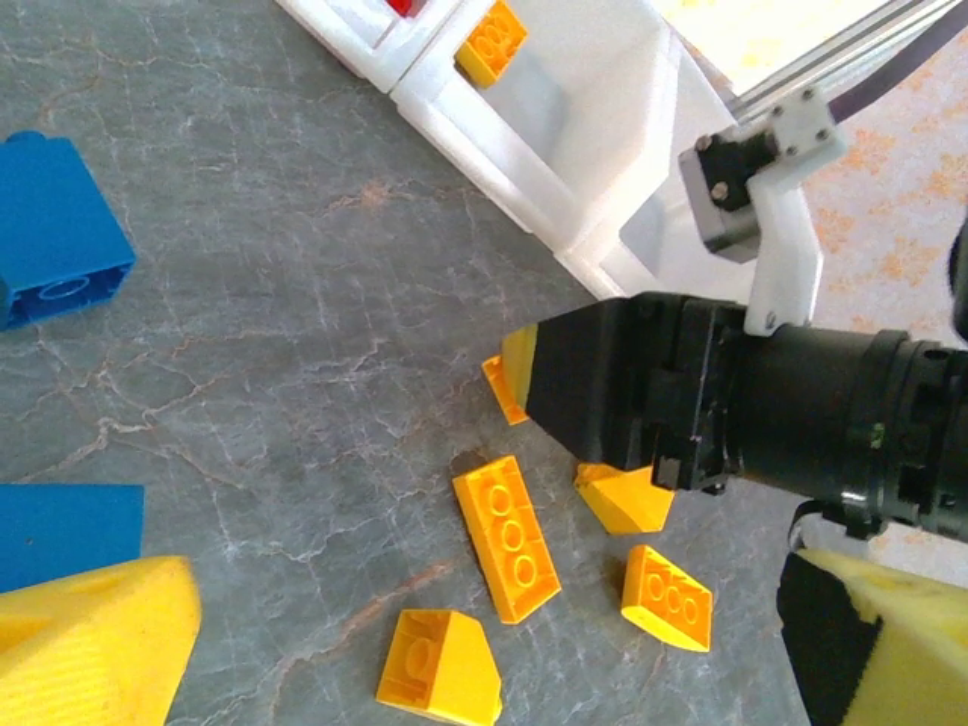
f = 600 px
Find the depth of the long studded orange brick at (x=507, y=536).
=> ~25.9 cm
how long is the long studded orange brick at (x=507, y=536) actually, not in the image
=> ~6.4 cm
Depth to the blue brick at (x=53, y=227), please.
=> ~15.5 cm
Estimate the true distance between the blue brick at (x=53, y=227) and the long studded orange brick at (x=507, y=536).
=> ~19.7 cm
